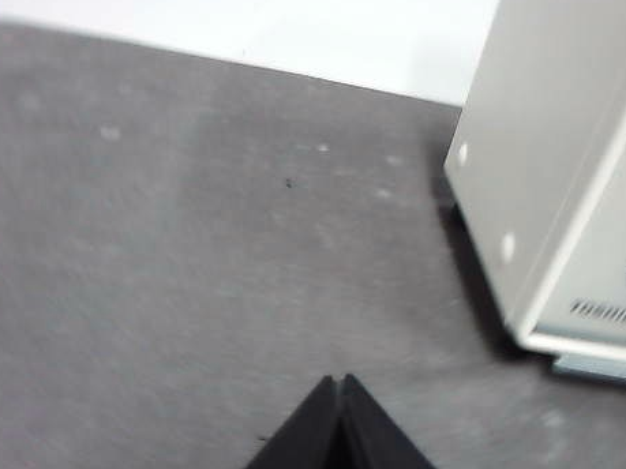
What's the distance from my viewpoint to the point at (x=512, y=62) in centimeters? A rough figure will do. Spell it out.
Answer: Thirty-eight centimetres
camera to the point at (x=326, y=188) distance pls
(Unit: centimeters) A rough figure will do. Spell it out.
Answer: Forty-eight centimetres
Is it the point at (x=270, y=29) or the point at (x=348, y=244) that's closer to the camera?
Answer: The point at (x=348, y=244)
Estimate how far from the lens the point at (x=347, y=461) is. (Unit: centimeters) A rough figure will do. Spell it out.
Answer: Eleven centimetres
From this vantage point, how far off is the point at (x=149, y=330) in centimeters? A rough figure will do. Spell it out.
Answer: Thirty-one centimetres
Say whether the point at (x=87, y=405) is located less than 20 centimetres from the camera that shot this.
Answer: No
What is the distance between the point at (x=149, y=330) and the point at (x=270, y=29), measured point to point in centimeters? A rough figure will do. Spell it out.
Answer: Forty-six centimetres
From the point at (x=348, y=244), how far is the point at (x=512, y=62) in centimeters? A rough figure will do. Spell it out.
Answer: Fifteen centimetres
